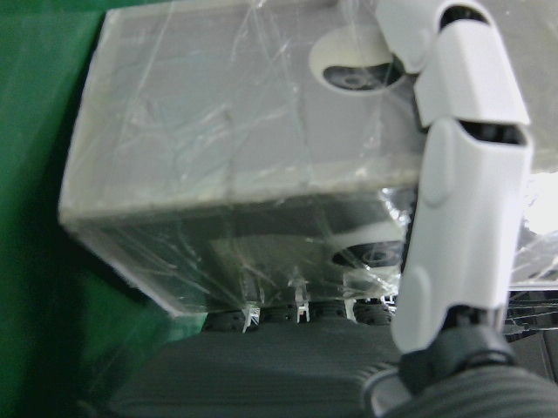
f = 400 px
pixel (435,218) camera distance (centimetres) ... 7.8
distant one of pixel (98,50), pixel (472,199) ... pixel (98,50)
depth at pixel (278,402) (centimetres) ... 7.8
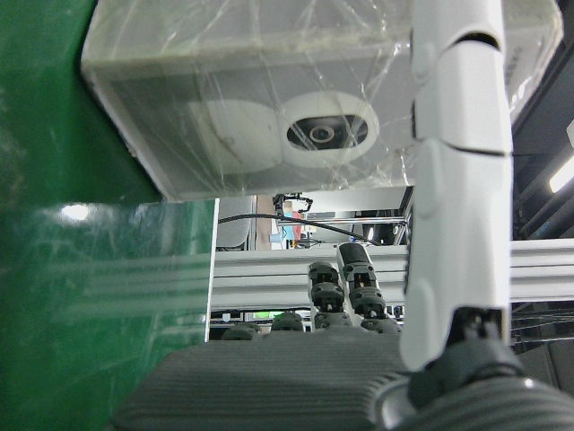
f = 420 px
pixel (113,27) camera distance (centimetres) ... 13.7
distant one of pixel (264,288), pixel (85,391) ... pixel (264,288)
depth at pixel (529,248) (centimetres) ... 43.9
